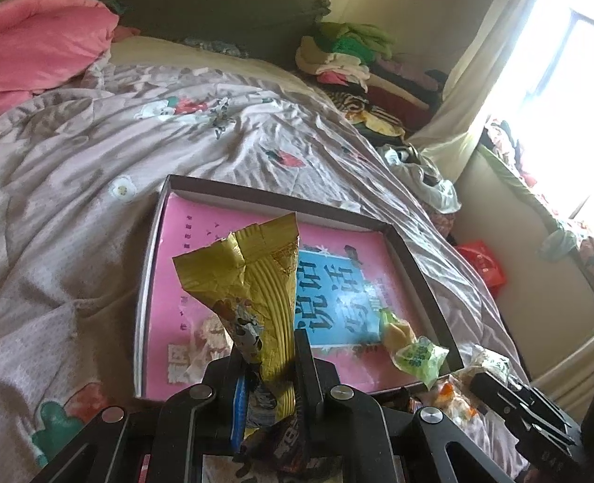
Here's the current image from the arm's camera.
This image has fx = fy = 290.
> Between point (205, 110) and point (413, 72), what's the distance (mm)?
1669 mm
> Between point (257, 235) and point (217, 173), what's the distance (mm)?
318 mm
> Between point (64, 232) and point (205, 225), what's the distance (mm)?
140 mm
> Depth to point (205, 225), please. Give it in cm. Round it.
28 cm
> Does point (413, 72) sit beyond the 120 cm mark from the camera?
Yes
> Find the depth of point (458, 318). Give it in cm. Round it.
36 cm
